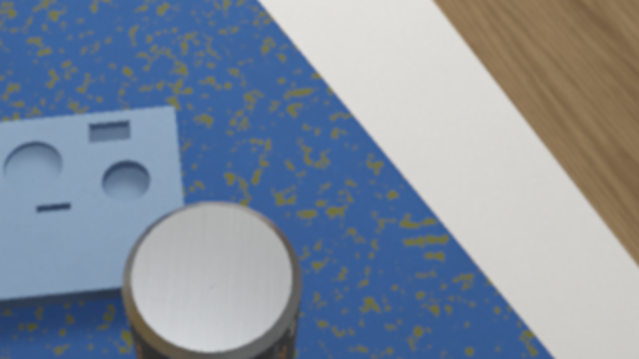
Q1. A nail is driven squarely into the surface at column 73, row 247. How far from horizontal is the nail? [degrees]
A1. 90 deg

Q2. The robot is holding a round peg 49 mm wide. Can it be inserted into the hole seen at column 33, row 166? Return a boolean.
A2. False

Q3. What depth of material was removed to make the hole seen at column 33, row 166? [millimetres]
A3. 5 mm

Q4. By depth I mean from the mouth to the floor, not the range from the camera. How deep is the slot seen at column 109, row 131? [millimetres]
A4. 6 mm

